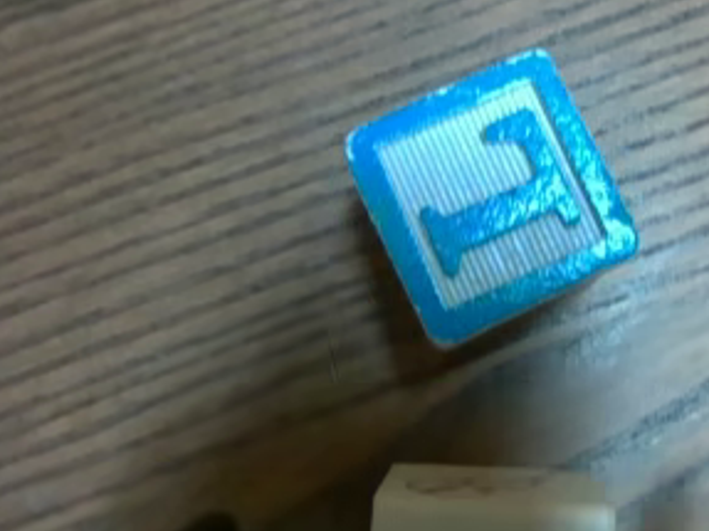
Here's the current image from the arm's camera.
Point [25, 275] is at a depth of 14 cm.
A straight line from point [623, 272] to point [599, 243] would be 3 cm long.
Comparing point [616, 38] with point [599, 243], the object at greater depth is point [616, 38].
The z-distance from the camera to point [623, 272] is 13 cm.
